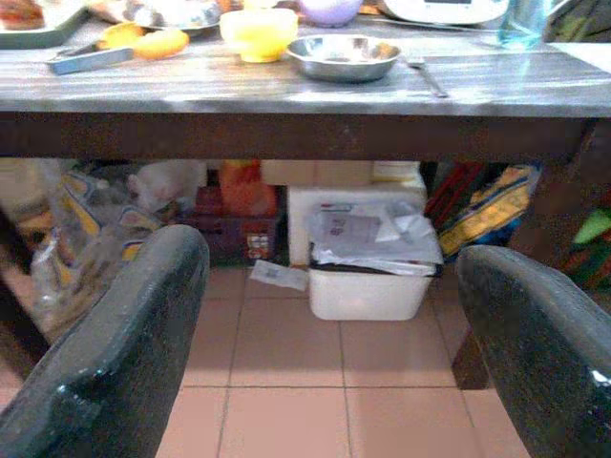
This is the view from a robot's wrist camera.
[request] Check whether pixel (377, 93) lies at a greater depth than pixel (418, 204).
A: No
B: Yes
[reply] A
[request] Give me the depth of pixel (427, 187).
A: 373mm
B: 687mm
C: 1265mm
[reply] C
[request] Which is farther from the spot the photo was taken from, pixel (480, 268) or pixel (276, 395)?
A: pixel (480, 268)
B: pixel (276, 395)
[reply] B
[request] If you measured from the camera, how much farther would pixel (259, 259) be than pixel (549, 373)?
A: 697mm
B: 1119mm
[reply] B
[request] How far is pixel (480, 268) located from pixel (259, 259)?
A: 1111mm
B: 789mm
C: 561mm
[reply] A
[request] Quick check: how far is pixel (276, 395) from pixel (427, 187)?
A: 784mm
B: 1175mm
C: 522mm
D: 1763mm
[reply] A
